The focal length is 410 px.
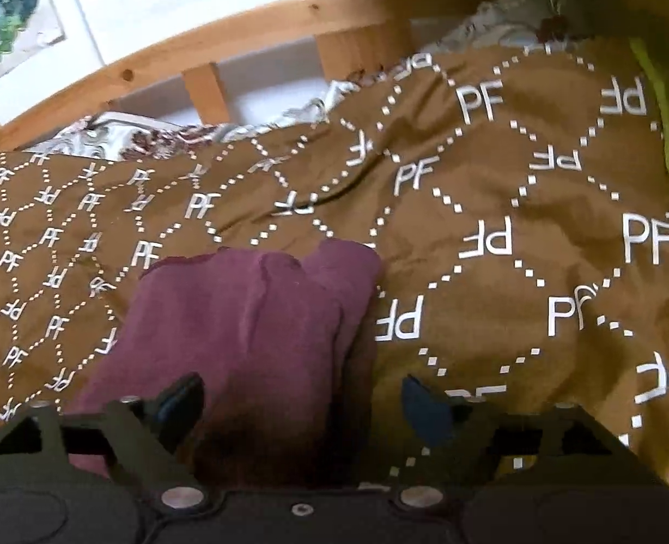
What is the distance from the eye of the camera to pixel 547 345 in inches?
7.03

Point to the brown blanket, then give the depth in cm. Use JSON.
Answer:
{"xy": [516, 244], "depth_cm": 22.0}

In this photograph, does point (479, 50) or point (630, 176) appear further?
point (479, 50)

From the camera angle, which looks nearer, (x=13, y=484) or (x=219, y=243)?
(x=13, y=484)

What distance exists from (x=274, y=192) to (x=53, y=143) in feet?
1.47

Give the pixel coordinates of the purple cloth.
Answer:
[255, 319]

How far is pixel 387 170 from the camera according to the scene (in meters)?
0.29

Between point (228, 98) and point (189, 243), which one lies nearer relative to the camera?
point (189, 243)

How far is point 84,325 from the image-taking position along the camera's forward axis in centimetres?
33.8

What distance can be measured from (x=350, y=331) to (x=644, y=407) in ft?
0.49

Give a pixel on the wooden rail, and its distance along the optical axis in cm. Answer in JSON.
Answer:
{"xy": [201, 42], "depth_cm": 45.4}

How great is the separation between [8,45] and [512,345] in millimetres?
882

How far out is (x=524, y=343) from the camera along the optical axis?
0.19 meters

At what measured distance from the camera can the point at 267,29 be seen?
43.8 centimetres

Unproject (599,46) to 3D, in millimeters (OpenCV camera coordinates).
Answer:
(188, -157, 207)

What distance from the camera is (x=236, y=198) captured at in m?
0.34

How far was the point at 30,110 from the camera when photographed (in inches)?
20.67

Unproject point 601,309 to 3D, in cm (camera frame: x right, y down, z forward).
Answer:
(12.9, 1.7, 16.4)

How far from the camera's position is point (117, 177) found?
452 millimetres

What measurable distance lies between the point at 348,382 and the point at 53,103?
25.89 inches
